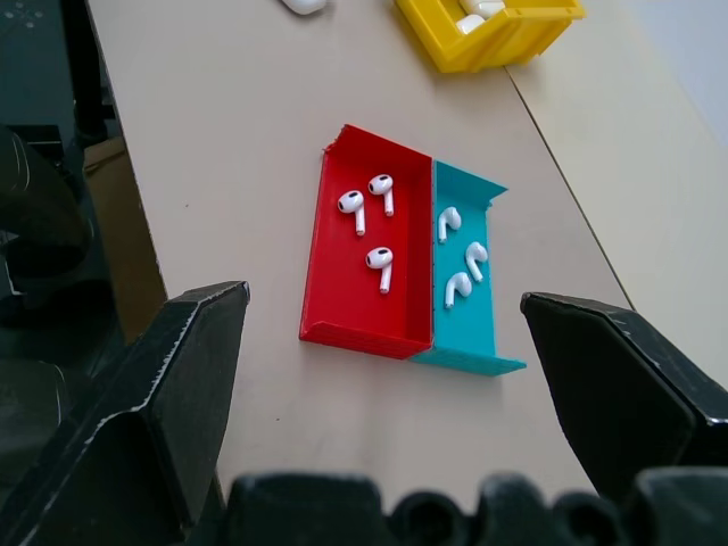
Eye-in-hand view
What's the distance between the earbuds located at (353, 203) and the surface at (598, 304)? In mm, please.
230

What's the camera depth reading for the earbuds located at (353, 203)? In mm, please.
300

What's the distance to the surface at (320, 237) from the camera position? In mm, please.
291

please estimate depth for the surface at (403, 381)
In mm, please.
275

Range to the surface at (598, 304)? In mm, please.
81

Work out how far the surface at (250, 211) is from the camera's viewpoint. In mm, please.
281

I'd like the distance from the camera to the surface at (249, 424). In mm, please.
229

